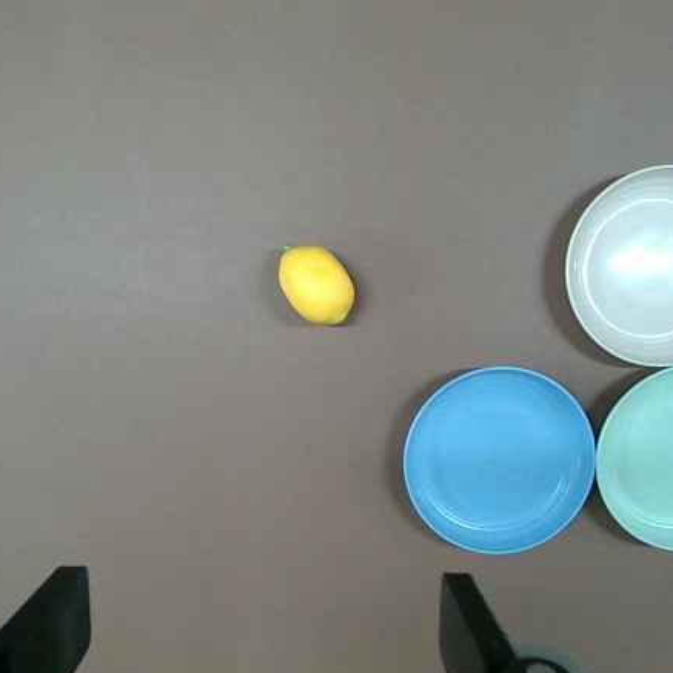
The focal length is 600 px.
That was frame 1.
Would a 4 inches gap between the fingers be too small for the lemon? No.
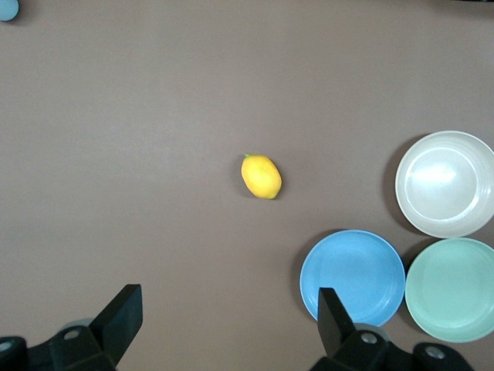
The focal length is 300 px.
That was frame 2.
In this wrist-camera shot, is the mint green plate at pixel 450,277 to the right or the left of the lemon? right
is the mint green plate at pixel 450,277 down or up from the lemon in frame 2 down
